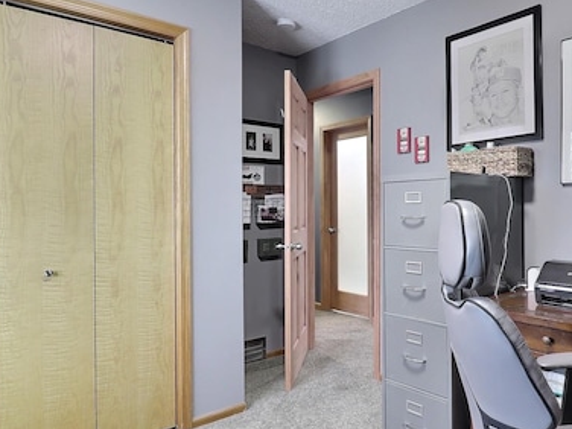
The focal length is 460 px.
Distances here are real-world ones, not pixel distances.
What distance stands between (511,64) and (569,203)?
2.73ft

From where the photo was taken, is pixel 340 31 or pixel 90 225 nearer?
pixel 90 225

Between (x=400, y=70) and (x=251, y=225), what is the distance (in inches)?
66.9

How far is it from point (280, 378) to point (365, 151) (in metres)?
2.75

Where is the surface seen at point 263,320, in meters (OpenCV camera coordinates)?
(-0.17, 0.89, 3.89)

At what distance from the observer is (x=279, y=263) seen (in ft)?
13.1

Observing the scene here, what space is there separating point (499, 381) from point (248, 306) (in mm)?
2995

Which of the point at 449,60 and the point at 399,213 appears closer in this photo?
the point at 399,213

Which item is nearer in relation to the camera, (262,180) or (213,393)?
(213,393)

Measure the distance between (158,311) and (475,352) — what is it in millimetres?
1993

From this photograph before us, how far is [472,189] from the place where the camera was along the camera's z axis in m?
2.04

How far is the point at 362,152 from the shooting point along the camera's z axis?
5.18 m

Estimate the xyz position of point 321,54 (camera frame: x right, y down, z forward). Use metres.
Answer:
(0.32, -1.35, 3.86)

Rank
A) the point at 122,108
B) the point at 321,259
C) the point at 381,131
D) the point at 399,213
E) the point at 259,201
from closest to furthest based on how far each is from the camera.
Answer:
the point at 399,213, the point at 122,108, the point at 381,131, the point at 259,201, the point at 321,259

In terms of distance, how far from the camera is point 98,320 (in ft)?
8.09

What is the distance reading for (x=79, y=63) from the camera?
2.42m

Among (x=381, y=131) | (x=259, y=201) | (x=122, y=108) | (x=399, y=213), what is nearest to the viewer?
(x=399, y=213)

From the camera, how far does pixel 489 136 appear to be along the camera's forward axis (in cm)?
253

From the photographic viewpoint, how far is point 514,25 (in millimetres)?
2383

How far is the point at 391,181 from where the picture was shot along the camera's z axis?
7.11 feet

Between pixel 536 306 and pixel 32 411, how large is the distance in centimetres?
233

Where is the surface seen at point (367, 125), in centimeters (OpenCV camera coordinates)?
(91, -97, 494)

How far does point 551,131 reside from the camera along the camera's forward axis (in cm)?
224
